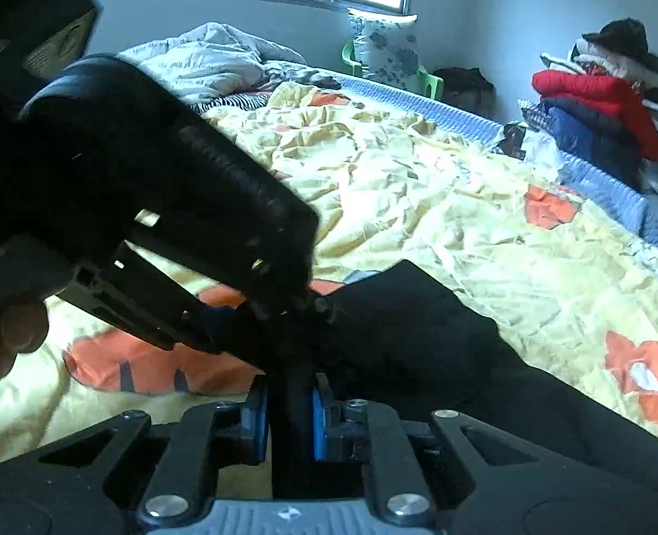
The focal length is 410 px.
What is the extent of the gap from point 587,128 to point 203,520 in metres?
1.806

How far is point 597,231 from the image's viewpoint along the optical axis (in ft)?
1.518

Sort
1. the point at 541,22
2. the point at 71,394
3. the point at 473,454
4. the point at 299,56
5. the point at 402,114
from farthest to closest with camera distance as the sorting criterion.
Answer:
the point at 541,22 → the point at 299,56 → the point at 402,114 → the point at 71,394 → the point at 473,454

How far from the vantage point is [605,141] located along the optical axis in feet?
4.346

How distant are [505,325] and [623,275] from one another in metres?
0.236

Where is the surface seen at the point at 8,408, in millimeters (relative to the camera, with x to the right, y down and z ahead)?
(-150, 66, 142)

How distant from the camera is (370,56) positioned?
2017 mm

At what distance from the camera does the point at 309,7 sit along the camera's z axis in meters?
1.951

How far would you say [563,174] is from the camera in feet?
2.497

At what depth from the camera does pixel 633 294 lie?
1.093 ft

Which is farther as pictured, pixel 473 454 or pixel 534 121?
pixel 534 121

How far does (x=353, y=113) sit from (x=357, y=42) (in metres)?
1.655

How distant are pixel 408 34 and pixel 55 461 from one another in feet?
8.079

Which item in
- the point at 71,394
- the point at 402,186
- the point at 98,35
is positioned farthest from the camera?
the point at 98,35

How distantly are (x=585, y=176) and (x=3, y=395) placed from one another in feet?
3.425

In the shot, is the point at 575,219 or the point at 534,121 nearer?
the point at 575,219

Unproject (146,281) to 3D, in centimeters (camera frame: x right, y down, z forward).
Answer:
(-7.1, 0.5, 14.8)

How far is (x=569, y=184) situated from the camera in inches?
30.32

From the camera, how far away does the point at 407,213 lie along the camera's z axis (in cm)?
38.0

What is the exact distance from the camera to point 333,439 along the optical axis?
0.089 metres

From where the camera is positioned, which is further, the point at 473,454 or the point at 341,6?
the point at 341,6

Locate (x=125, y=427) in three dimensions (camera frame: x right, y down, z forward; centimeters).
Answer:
(-4.2, 3.3, 7.4)

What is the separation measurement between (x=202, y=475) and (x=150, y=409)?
12.5cm
